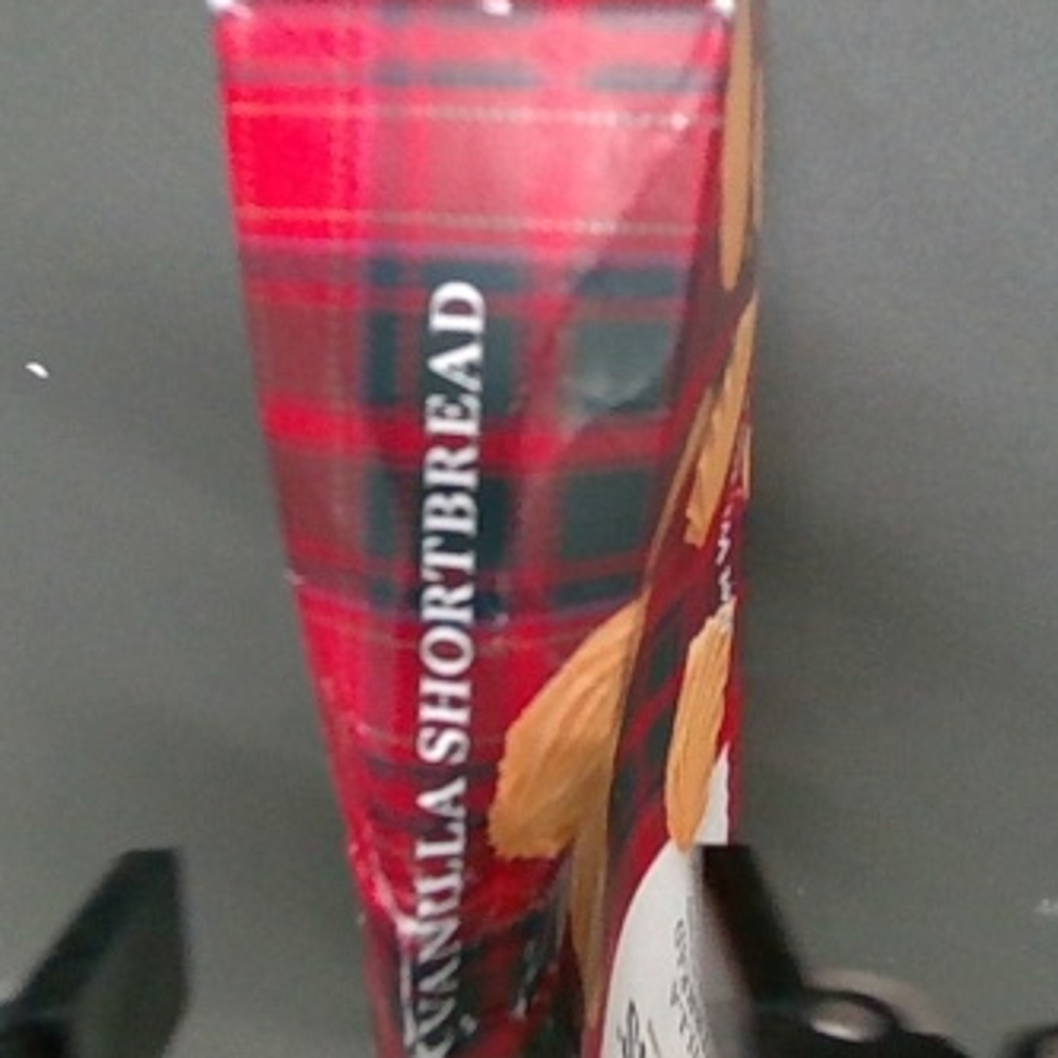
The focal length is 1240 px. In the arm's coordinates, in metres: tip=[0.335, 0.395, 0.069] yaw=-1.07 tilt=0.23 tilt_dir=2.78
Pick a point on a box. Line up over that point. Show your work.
Box: at (478, 506)
Where the gripper would land: (425, 884)
Error right in the picture: about 0.015 m
Error up in the picture: about 0.066 m
Picture right, in the arm's axes = (cos(yaw), sin(yaw)) = (cos(-1.07), sin(-1.07)) = (0.480, -0.877)
Picture up, in the arm's axes = (-sin(yaw), cos(yaw)) = (0.877, 0.480)
Move = error right * picture right + error up * picture up = 0.015 * (0.480, -0.877) + 0.066 * (0.877, 0.480) = (0.065, 0.019) m
Goal = tip + move = (0.335, 0.395) + (0.065, 0.019) = (0.400, 0.414) m
Length of the move = sqrt(0.065^2 + 0.019^2) = 0.068 m
Lined up to begin with (within 0.02 m)? 0.068 >= 0.02, so no
